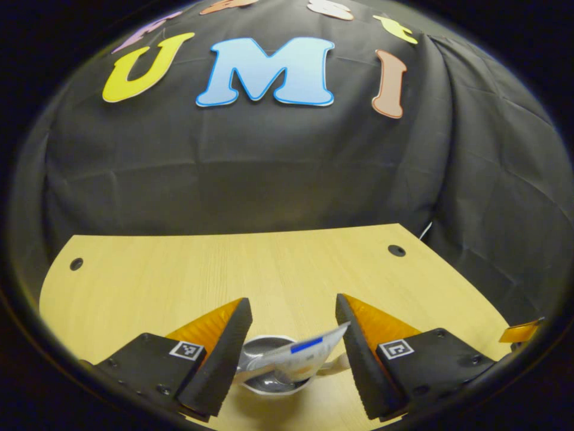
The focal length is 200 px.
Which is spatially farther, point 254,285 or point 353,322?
point 254,285

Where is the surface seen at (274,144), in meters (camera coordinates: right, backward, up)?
(-0.035, -0.469, 0.210)

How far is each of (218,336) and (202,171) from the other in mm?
468

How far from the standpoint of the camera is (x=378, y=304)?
1.048 ft

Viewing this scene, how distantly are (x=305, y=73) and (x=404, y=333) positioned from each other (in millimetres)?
588

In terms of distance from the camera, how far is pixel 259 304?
0.309 m

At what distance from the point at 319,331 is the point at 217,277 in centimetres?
22.9

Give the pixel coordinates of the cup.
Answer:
[267,382]

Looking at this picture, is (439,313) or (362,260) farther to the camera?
(362,260)

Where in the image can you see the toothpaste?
(294, 354)

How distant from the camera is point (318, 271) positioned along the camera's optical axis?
1.342 feet

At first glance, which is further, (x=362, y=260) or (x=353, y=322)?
(x=362, y=260)

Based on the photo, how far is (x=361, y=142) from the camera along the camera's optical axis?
1.666 ft

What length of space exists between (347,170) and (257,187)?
0.891ft

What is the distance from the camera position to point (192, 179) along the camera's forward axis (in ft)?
1.517

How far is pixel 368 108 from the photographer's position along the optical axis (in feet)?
1.496

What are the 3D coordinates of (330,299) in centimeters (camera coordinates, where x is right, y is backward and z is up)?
(8.4, -33.7, -18.6)

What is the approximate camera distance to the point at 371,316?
95 millimetres

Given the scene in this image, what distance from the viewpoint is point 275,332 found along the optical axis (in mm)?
260
